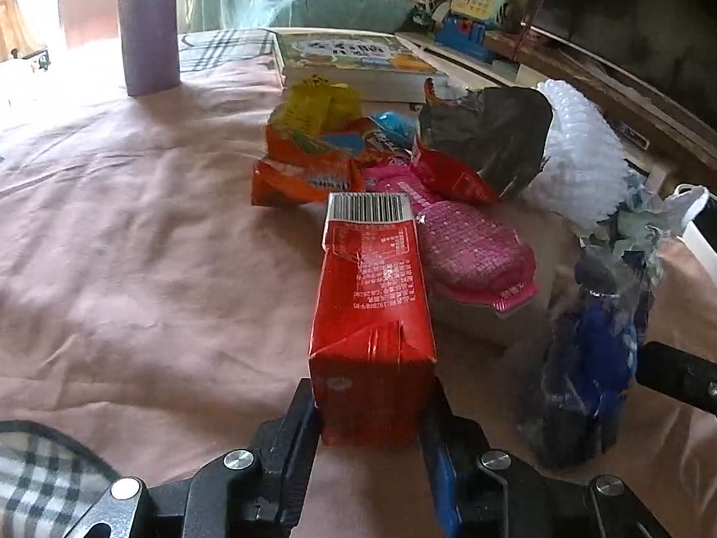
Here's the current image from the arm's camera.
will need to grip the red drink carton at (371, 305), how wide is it I'd put it at 3.3 cm.
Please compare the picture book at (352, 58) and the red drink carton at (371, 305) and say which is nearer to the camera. It's the red drink carton.
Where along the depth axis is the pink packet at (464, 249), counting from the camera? I'd say 13.3 cm.
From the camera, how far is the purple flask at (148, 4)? Roughly 24.6 cm from the viewpoint.
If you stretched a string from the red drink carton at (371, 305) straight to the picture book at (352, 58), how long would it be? About 32.0 cm, straight-line.
